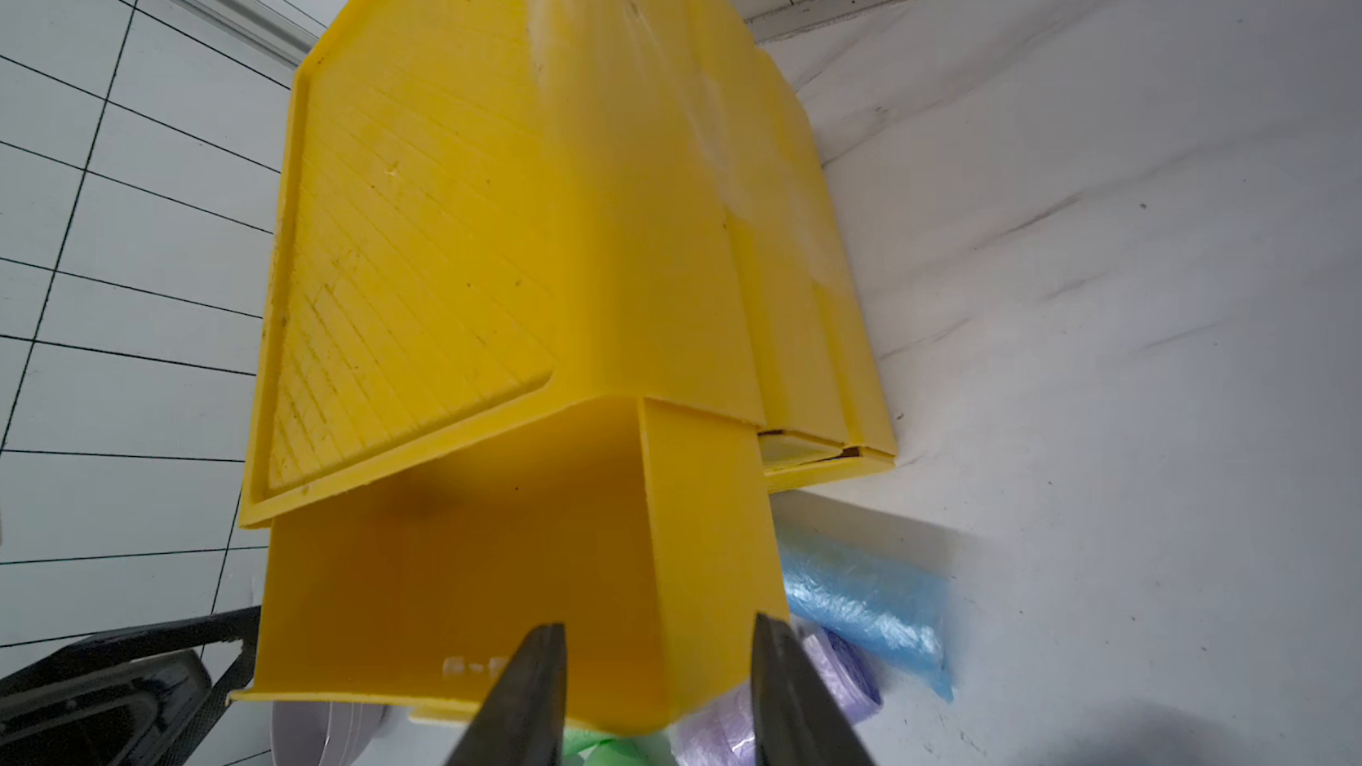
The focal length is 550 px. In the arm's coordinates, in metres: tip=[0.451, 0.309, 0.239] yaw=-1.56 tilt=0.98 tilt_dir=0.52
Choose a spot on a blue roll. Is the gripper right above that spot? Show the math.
Blue roll: at (879, 600)
Spot straight below the gripper: (698, 644)
Offset right in the image ≈ -0.013 m, ignoring height (the point only appears right of the landing spot because of the viewpoint)
Offset up in the image ≈ -0.002 m
Image right, in the arm's axes = (cos(yaw), sin(yaw)) = (cos(-1.56), sin(-1.56)) = (0.011, -1.000)
Image up, in the arm's axes = (-sin(yaw), cos(yaw)) = (1.000, 0.011)
Move = offset right × image right + offset up × image up = -0.013 × (0.011, -1.000) + (-0.002) × (1.000, 0.011) = (-0.002, 0.013) m
New position = tip + move = (0.451, 0.309) + (-0.002, 0.013) = (0.449, 0.322) m
Length of the move = √((-0.002)² + 0.013²) = 0.013 m
Lined up (within 0.02 m)? 0.013 < 0.02, so yes
